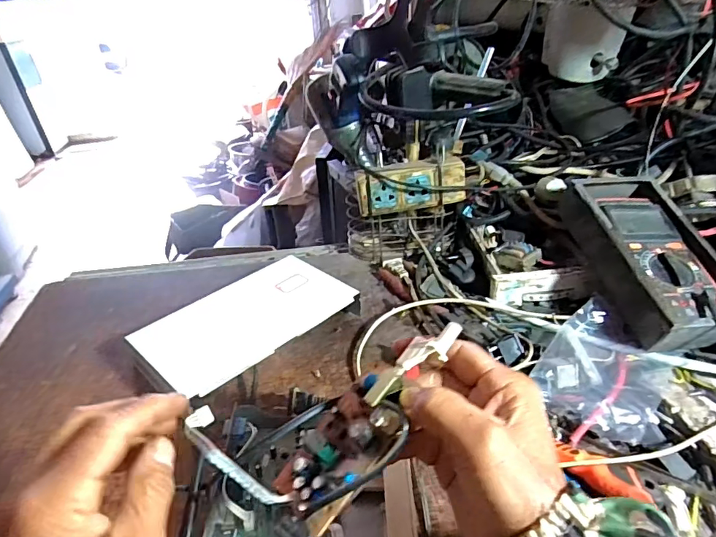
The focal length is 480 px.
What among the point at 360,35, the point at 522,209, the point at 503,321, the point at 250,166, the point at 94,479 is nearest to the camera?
the point at 94,479

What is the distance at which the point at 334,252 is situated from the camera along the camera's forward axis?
730 millimetres

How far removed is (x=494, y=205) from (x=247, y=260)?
0.365 metres

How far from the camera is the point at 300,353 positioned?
53.0 centimetres

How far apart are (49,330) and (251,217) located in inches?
56.69

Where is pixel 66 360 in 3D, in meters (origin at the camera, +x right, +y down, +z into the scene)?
(-0.320, 0.101, 0.530)

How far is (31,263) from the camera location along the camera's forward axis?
239.3cm

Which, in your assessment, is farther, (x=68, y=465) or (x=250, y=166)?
(x=250, y=166)

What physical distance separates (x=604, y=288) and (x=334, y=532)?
1.247ft

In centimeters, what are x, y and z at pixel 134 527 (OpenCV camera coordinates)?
(-10.9, 12.6, 23.4)

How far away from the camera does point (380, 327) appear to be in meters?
0.557

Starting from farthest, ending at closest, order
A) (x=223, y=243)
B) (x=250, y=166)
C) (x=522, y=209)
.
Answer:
(x=250, y=166), (x=223, y=243), (x=522, y=209)

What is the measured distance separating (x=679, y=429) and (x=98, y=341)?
1.912 ft

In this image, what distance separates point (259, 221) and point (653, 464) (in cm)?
174.8

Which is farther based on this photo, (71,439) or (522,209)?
(522,209)

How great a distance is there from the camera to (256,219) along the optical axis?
1.974 meters

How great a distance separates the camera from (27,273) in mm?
2324

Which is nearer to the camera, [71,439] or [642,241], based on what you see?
[71,439]

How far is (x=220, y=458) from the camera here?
271 millimetres

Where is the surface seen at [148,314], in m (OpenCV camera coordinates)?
(-0.259, 0.057, 0.596)

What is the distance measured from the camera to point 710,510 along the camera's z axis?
36.6 cm

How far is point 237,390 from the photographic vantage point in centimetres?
49.0

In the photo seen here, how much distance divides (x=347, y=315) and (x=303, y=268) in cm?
8.3
